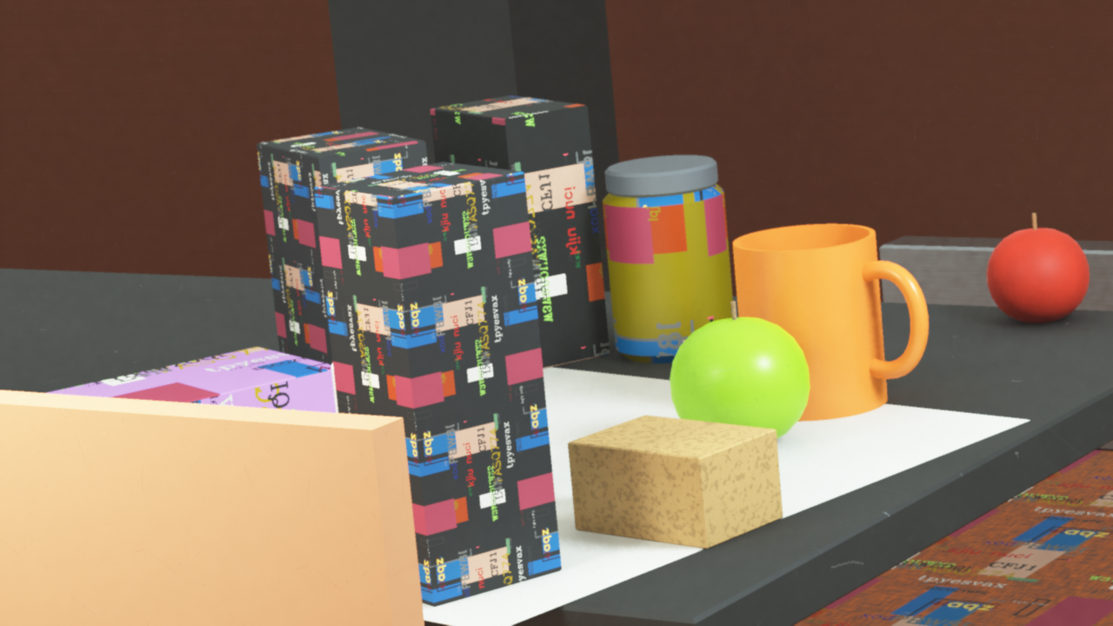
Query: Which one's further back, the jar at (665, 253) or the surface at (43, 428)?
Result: jar at (665, 253)
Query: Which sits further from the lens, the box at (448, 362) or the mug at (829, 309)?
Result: mug
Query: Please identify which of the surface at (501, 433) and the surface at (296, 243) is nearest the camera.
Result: surface at (501, 433)
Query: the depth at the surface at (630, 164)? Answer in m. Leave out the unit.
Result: 2.00
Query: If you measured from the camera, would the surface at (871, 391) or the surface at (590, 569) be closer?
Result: surface at (590, 569)
